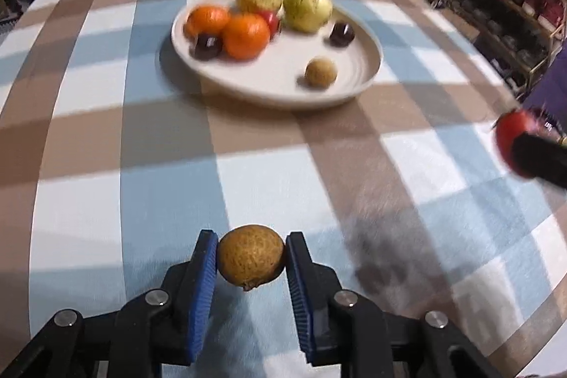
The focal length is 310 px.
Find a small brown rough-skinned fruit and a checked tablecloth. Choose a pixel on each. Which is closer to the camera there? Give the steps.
Small brown rough-skinned fruit: at (252, 256), depth ~ 11.1 cm
Checked tablecloth: at (96, 178), depth ~ 18.6 cm
Depths: 11.1 < 18.6
Answer: small brown rough-skinned fruit
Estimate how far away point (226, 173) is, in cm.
19.8
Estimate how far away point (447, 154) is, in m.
0.23
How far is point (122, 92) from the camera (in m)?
0.23
